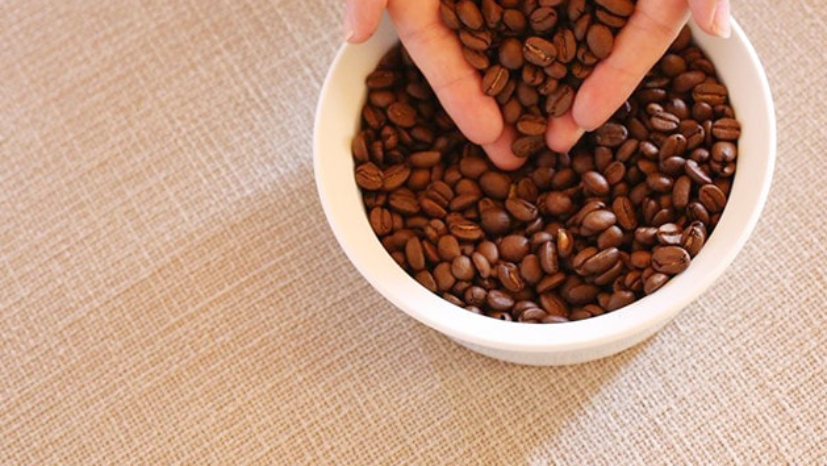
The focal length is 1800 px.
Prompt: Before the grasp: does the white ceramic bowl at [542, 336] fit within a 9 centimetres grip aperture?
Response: Nope.

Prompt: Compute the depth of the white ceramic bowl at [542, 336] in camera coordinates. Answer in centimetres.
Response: 58.9 centimetres.

